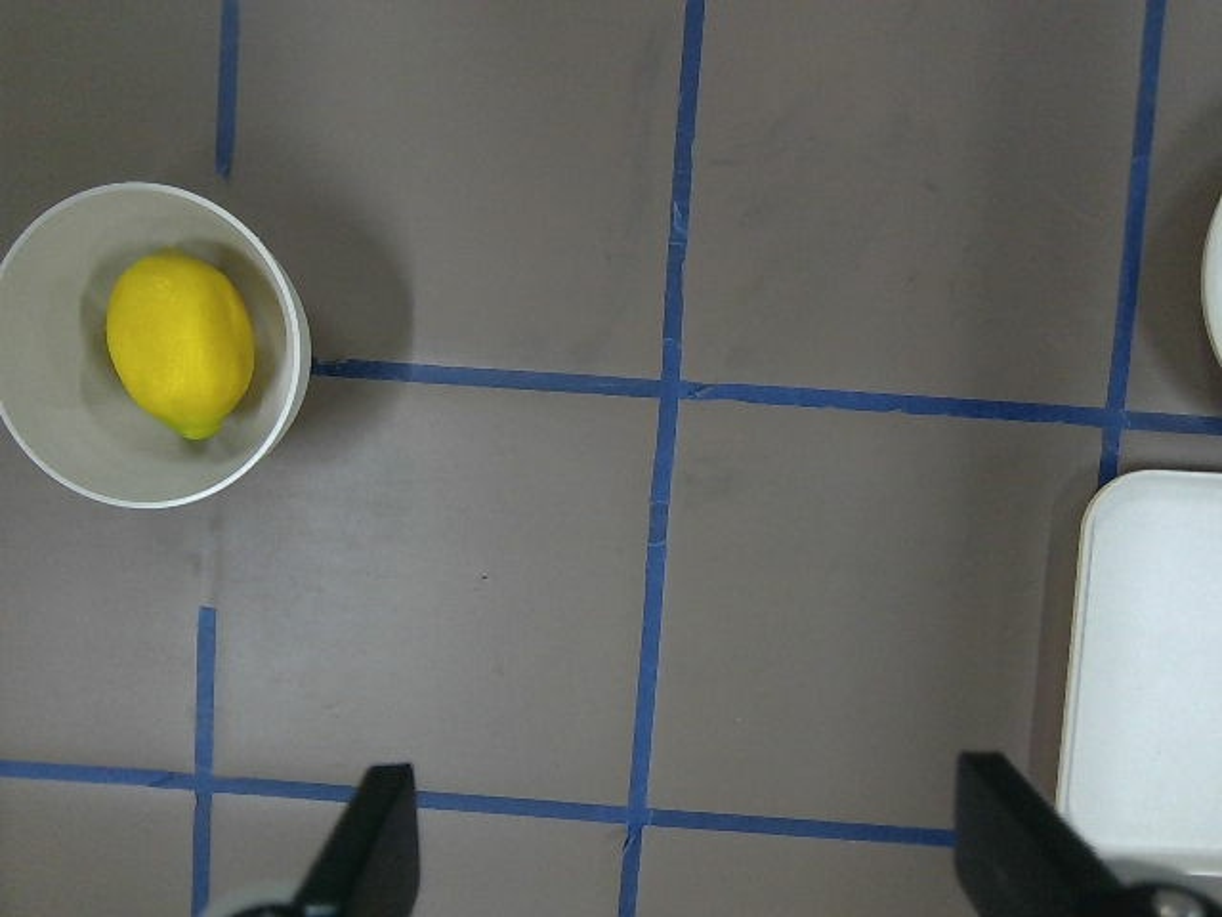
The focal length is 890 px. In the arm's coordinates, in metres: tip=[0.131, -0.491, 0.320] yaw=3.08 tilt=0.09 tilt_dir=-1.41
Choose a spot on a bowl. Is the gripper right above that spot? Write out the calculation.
Bowl: pixel (69, 411)
Where the gripper would land: (652, 550)
Error right in the picture ~ -0.290 m
Error up in the picture ~ 0.083 m
Picture right, in the arm's axes = (cos(yaw), sin(yaw)) = (cos(3.08), sin(3.08)) = (-0.998, 0.062)
Picture up, in the arm's axes = (-sin(yaw), cos(yaw)) = (-0.062, -0.998)
Move = error right * picture right + error up * picture up = -0.290 * (-0.998, 0.062) + 0.083 * (-0.062, -0.998) = (0.284, -0.101) m
Goal = tip + move = (0.131, -0.491) + (0.284, -0.101) = (0.415, -0.592) m
Length of the move = sqrt(0.284**2 + (-0.101)**2) = 0.301 m
Lined up (within 0.02 m)? 0.301 >= 0.02, so no
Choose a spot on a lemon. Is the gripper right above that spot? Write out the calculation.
Lemon: pixel (180, 339)
Where the gripper would land: (652, 550)
Error right in the picture ~ -0.224 m
Error up in the picture ~ 0.115 m
Picture right, in the arm's axes = (cos(yaw), sin(yaw)) = (cos(3.08), sin(3.08)) = (-0.998, 0.062)
Picture up, in the arm's axes = (-sin(yaw), cos(yaw)) = (-0.062, -0.998)
Move = error right * picture right + error up * picture up = -0.224 * (-0.998, 0.062) + 0.115 * (-0.062, -0.998) = (0.216, -0.129) m
Goal = tip + move = (0.131, -0.491) + (0.216, -0.129) = (0.347, -0.620) m
Length of the move = sqrt(0.216**2 + (-0.129)**2) = 0.252 m
Lined up (within 0.02 m)? 0.252 >= 0.02, so no
